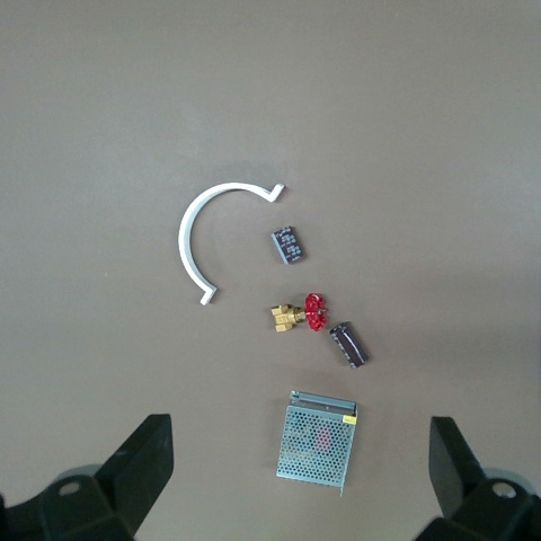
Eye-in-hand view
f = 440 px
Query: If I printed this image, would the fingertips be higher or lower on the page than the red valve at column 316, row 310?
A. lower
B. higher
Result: A.
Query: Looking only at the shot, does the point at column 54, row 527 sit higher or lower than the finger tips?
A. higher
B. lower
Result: B.
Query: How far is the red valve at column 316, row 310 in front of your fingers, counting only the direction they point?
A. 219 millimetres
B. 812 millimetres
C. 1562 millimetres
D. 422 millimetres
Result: D.
